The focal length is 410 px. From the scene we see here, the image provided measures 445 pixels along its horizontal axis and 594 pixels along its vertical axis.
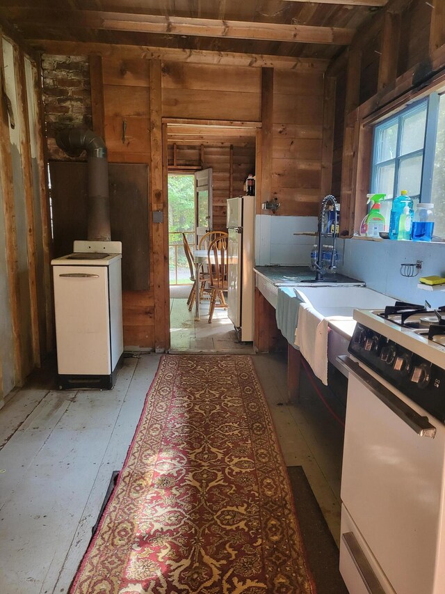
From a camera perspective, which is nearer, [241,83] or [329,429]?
[329,429]

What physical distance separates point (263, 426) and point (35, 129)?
2.86 m

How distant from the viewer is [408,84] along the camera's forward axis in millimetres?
2178

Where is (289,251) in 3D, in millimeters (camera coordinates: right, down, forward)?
(609, -410, 3719)

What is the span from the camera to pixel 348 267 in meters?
2.99

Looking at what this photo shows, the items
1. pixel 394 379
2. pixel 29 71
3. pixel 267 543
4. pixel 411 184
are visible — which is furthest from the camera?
pixel 29 71

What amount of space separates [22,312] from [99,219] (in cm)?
93

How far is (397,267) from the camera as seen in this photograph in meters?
2.22

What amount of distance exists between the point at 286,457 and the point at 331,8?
2828mm

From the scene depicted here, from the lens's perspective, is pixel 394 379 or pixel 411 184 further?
pixel 411 184

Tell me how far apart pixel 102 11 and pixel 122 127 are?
84cm

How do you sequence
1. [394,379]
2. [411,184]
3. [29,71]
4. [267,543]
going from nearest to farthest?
[394,379]
[267,543]
[411,184]
[29,71]

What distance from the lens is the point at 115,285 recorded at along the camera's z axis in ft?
10.4

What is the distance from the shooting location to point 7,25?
2779 mm

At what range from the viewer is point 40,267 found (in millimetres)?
3408

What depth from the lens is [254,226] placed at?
12.2 ft

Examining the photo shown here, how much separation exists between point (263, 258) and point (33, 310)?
6.49 feet

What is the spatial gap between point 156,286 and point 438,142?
8.02ft

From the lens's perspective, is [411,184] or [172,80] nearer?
[411,184]

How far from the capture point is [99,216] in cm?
331

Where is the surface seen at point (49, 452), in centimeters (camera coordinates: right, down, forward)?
(-92, 83, 217)

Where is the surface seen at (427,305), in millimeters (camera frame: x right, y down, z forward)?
(848, 34, 1691)

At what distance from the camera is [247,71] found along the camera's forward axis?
350 cm
